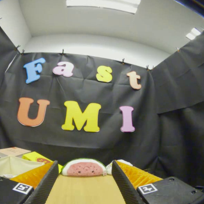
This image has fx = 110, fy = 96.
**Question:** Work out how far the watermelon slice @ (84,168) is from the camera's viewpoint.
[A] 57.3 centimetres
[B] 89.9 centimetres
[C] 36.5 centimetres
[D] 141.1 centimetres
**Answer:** [A]

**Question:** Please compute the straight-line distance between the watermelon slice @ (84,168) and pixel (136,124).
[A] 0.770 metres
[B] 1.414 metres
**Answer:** [A]

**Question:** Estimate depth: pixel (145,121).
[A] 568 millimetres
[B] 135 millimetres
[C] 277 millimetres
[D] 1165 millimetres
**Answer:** [D]

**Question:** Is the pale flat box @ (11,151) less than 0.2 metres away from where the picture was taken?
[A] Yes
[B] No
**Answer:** [B]

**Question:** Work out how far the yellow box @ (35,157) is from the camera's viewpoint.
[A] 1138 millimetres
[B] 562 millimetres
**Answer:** [B]

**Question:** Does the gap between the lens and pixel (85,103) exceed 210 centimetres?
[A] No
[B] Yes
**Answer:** [A]

